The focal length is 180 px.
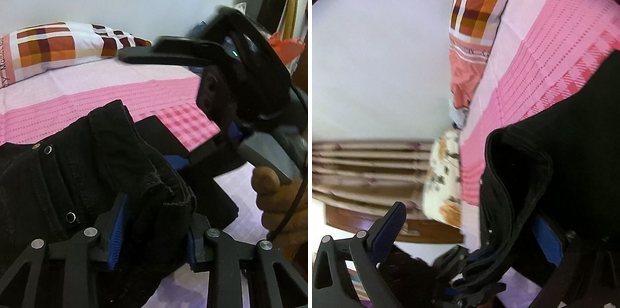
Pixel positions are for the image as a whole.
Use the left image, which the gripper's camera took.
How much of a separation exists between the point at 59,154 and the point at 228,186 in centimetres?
23.2

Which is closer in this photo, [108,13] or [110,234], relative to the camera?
[110,234]

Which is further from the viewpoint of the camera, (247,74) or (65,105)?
(65,105)

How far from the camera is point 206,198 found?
8.19 inches

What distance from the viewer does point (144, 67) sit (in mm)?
527

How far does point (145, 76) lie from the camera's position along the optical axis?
0.47 m

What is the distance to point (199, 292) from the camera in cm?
13.8

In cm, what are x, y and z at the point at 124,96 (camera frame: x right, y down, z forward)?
(-6.3, -12.4, 37.3)

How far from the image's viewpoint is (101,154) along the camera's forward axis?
0.417 feet

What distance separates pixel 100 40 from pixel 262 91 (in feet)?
1.80

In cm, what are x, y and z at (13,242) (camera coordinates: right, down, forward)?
(-10.7, 6.8, 9.1)

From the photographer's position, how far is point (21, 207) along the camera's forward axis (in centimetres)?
10.9

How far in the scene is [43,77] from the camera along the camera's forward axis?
1.267 ft

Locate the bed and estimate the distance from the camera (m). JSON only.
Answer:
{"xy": [93, 96], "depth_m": 0.354}

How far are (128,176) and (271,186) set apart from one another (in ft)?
0.34

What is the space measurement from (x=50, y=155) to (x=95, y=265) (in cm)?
10.1

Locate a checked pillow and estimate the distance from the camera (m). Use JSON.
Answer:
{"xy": [35, 50], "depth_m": 0.336}

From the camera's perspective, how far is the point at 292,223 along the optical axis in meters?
0.10

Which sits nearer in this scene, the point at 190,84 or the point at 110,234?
the point at 110,234

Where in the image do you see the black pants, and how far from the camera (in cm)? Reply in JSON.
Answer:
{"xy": [58, 187], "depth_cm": 11.7}
